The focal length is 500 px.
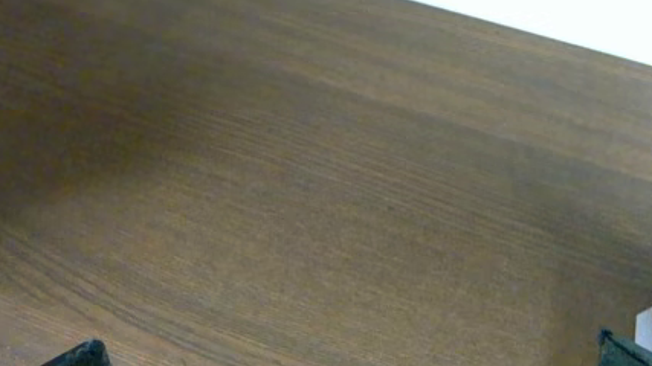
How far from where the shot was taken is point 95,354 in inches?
3.62

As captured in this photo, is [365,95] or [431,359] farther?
[365,95]

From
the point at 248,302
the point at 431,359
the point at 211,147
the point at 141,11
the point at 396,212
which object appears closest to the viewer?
the point at 431,359

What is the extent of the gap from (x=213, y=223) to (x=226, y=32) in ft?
0.727

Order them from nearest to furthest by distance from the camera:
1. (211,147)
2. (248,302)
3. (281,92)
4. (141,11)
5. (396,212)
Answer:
(248,302)
(396,212)
(211,147)
(281,92)
(141,11)

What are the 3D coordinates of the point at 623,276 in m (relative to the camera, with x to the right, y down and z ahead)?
(0.239, 0.075, 0.379)

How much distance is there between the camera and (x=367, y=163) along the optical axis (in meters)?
0.439

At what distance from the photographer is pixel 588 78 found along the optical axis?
48.7 centimetres

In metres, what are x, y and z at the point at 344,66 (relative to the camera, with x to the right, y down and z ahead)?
(0.019, -0.117, 0.500)

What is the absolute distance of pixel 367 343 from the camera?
14.13 inches

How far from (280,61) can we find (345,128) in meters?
0.106

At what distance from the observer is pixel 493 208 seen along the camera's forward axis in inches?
16.28

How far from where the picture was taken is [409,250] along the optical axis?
0.396m

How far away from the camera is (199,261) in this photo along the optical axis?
0.395m

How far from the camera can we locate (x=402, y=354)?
1.162 feet

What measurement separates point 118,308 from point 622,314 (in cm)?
38.3

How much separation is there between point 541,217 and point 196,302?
28.8cm

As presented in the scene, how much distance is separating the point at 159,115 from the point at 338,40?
0.634 feet

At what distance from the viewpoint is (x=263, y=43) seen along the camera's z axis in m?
0.518

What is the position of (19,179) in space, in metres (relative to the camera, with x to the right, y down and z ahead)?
(-0.261, -0.003, 0.438)

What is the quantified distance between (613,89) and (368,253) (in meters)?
0.307

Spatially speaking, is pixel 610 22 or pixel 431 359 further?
pixel 610 22

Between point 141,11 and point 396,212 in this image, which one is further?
point 141,11
